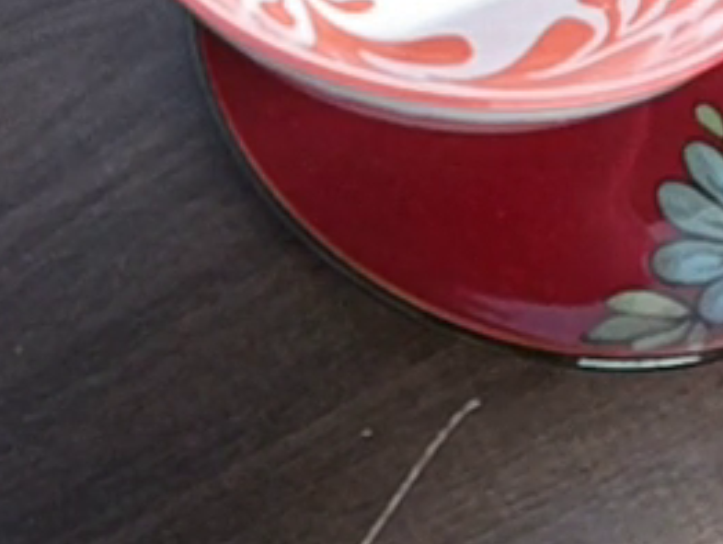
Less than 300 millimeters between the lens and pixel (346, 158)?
yes
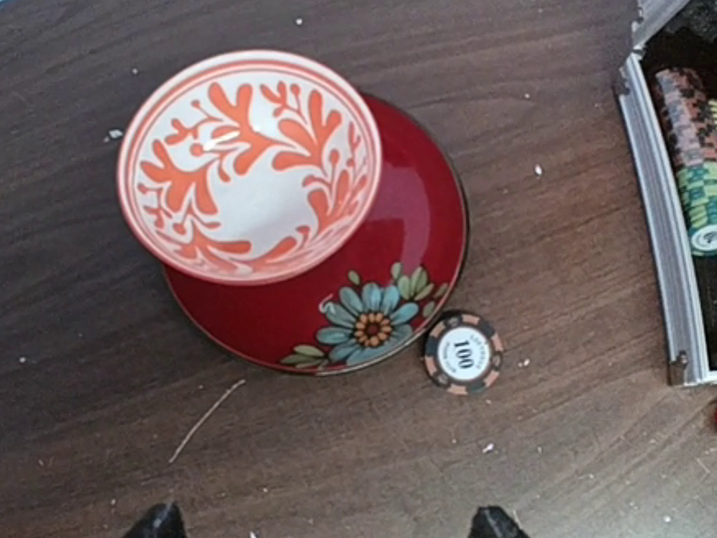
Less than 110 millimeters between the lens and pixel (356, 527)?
no
